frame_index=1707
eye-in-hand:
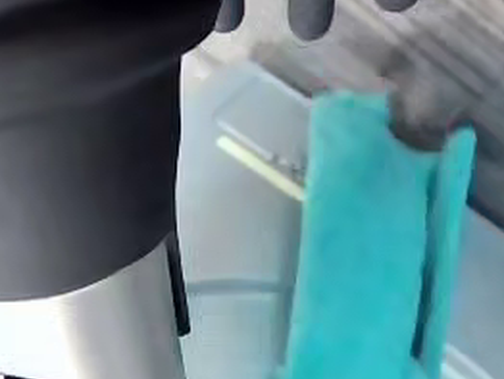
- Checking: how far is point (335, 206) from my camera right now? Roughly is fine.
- 42 cm
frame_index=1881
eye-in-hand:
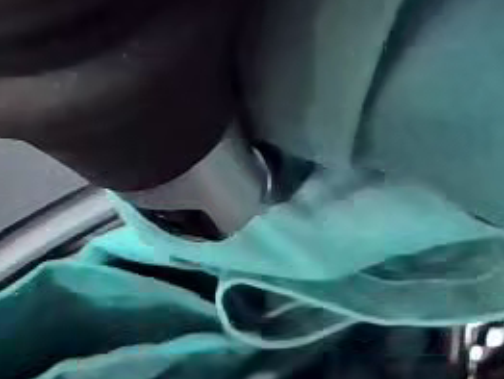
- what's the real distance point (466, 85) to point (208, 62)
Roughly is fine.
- 4 cm
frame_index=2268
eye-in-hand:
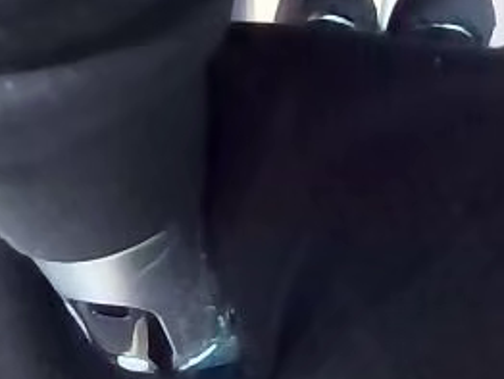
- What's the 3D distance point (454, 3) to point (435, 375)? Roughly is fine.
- 7 cm
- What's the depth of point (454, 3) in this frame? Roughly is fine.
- 11 cm
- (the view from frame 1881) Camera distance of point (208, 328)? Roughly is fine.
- 14 cm
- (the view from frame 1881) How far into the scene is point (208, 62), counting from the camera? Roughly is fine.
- 8 cm
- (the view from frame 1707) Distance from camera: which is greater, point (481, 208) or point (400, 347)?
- point (481, 208)
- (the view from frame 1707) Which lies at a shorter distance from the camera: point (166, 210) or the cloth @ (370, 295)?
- point (166, 210)
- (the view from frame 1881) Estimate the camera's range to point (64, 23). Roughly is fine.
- 7 cm
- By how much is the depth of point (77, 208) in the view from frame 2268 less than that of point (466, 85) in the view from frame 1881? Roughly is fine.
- 2 cm
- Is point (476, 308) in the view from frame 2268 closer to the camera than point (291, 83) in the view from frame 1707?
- yes
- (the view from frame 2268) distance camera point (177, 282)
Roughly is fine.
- 8 cm
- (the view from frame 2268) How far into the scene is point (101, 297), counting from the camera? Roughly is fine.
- 8 cm
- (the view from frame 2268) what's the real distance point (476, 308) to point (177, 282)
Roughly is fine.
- 4 cm
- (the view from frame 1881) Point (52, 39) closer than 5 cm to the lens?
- no
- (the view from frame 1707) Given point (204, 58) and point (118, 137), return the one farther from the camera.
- point (204, 58)
